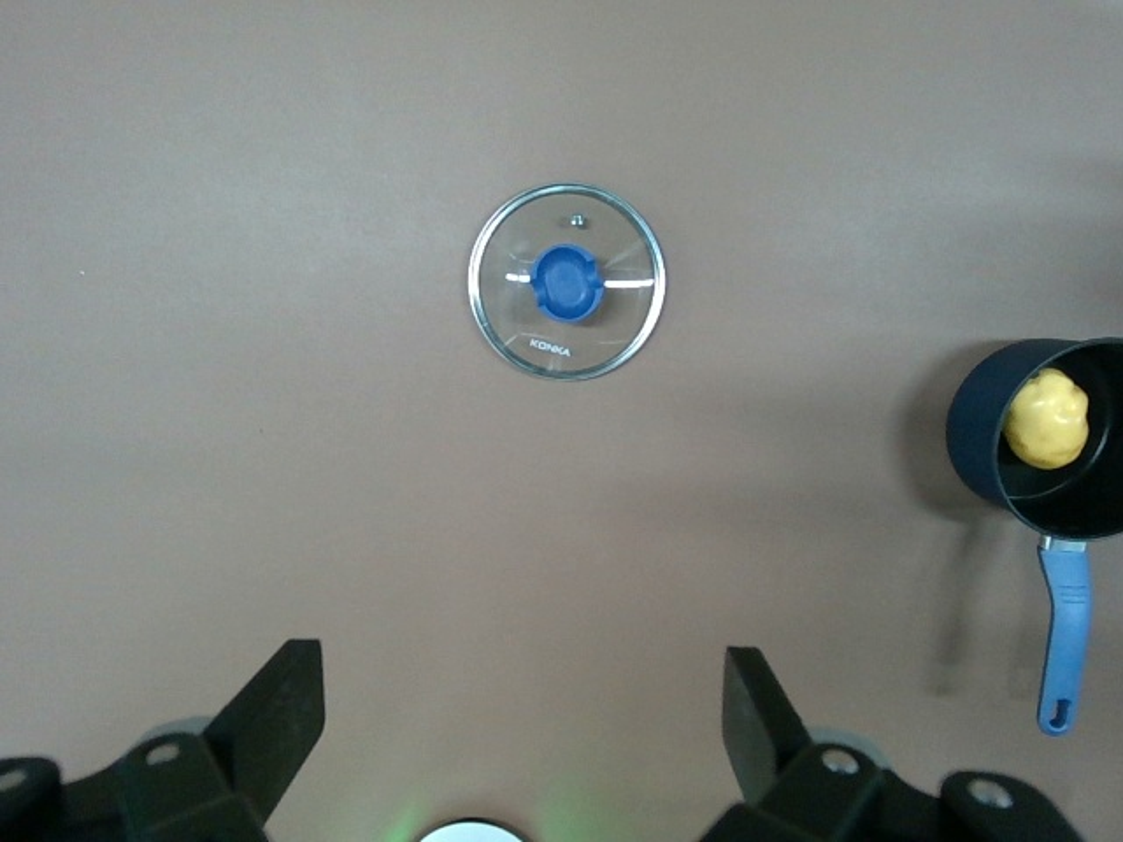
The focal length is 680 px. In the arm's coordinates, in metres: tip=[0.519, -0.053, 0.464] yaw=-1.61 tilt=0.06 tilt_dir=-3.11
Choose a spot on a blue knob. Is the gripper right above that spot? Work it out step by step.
Blue knob: at (567, 281)
Spot straight below the gripper: (554, 421)
Error right in the picture ≈ 0.014 m
Error up in the picture ≈ 0.123 m
Picture right, in the arm's axes = (cos(yaw), sin(yaw)) = (cos(-1.61), sin(-1.61)) = (-0.039, -0.999)
Picture up, in the arm's axes = (-sin(yaw), cos(yaw)) = (0.999, -0.039)
Move = error right × picture right + error up × picture up = 0.014 × (-0.039, -0.999) + 0.123 × (0.999, -0.039) = (0.122, -0.019) m
Goal = tip + move = (0.519, -0.053) + (0.122, -0.019) = (0.641, -0.072) m
Length of the move = √(0.122² + (-0.019)²) = 0.123 m
Lined up (within 0.02 m)? 0.123 ≥ 0.02, so no
